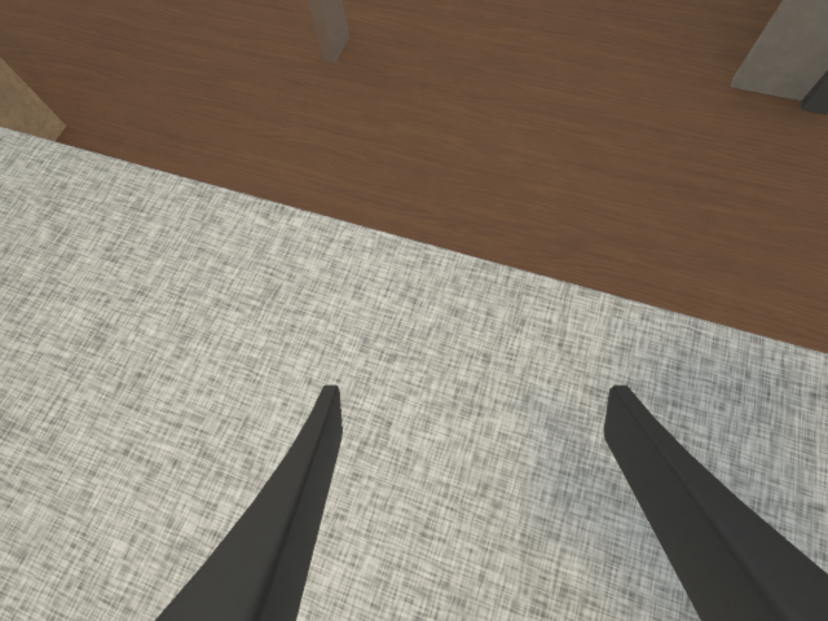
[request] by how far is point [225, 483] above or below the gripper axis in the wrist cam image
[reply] Down by 6.4 inches.
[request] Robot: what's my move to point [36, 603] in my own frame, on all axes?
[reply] Left by 9.6 inches, down by 8.5 inches and forward by 4.7 inches.
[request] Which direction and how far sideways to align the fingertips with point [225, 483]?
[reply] Left by 5.5 inches.
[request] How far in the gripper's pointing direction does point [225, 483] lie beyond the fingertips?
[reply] 6.5 inches.
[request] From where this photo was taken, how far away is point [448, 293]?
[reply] 14.6 inches.
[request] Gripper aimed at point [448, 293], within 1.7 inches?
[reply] Nope.
